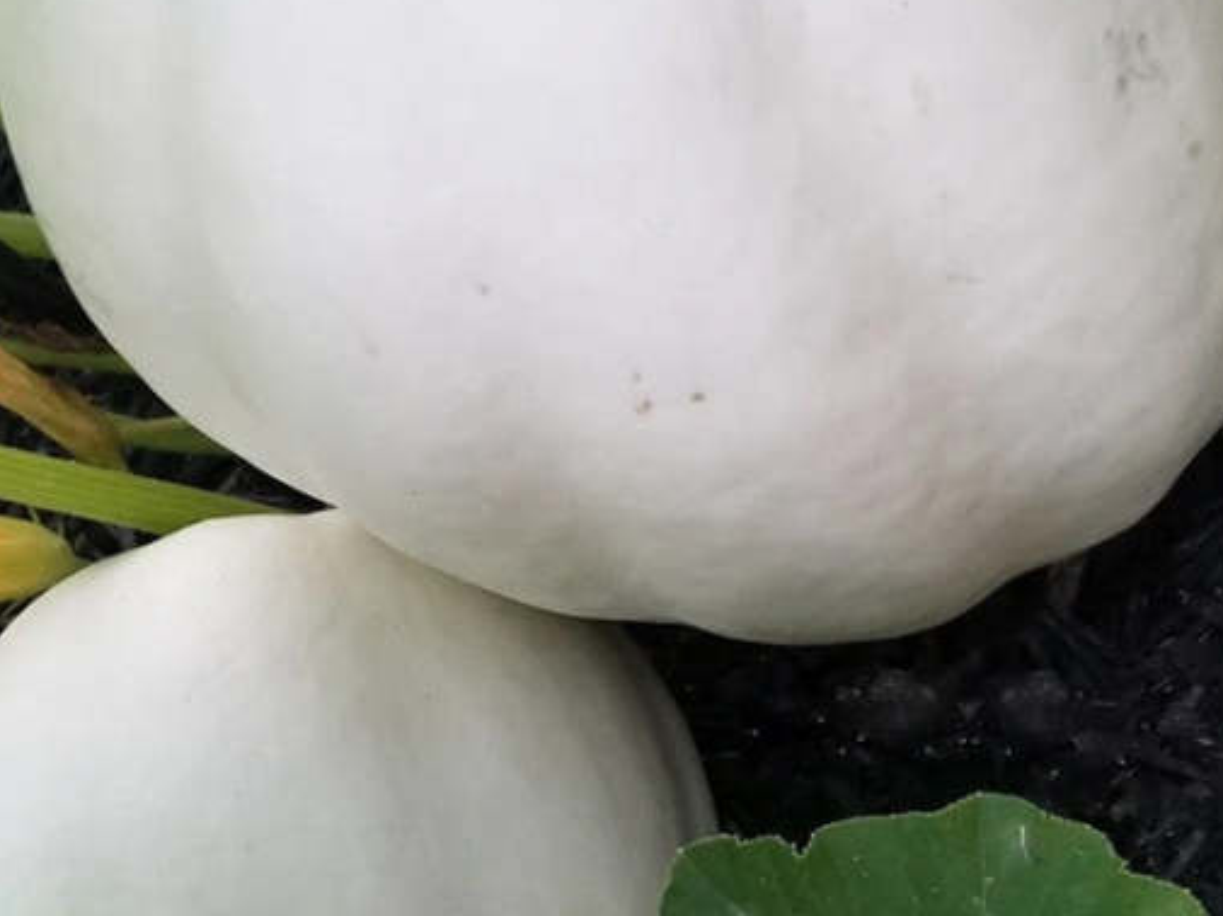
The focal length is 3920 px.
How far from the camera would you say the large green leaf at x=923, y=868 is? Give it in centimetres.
Approx. 85.0 centimetres

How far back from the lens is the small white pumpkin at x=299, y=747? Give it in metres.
Approx. 0.934 metres

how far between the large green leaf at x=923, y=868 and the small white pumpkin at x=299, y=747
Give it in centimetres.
Approx. 16.3 centimetres

